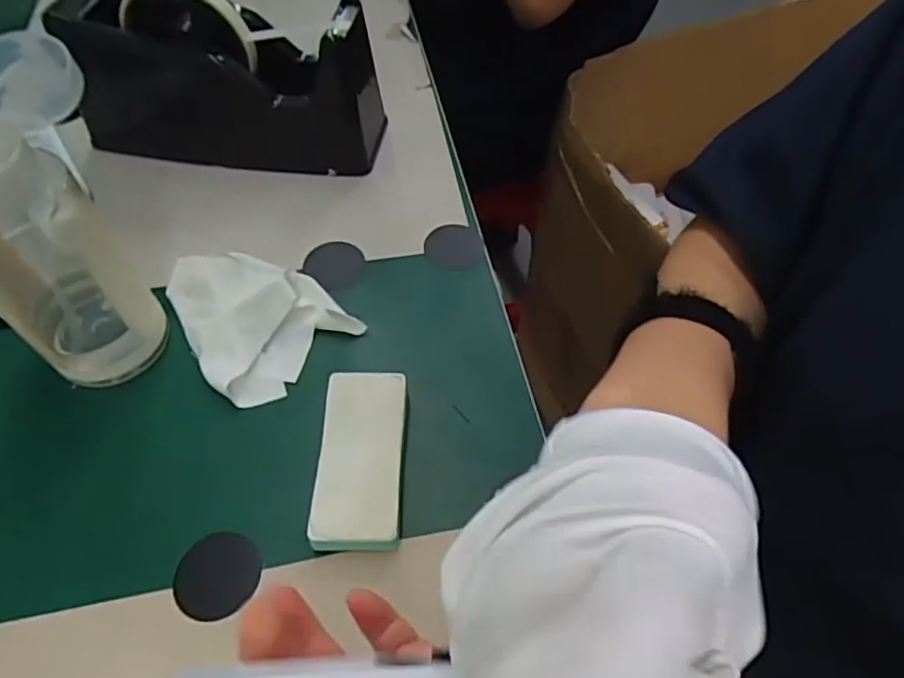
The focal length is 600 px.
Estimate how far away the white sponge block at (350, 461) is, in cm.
29.6
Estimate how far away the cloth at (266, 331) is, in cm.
34.7
